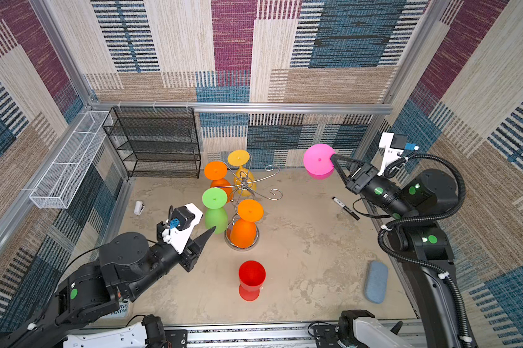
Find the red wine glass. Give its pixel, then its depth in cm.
(252, 274), 76.0 cm
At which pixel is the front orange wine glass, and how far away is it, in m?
(243, 234), 0.730 m
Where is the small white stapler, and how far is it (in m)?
(139, 205), 1.056 m
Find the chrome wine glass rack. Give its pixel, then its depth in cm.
(251, 247), 96.0 cm
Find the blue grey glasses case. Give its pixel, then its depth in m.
(376, 280), 0.844 m
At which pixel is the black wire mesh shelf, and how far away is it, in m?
(152, 142), 1.126 m
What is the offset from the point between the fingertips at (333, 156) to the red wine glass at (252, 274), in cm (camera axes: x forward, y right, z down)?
19.5, -17.5, 34.7
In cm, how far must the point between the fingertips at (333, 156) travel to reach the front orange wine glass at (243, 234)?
33.9
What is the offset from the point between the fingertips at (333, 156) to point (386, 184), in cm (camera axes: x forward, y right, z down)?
-7.2, 7.9, 6.8
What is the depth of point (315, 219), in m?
1.053
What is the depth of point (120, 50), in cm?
80.9
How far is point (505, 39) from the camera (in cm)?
56.1
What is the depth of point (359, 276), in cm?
88.5
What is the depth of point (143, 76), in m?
0.884
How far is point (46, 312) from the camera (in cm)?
38.4
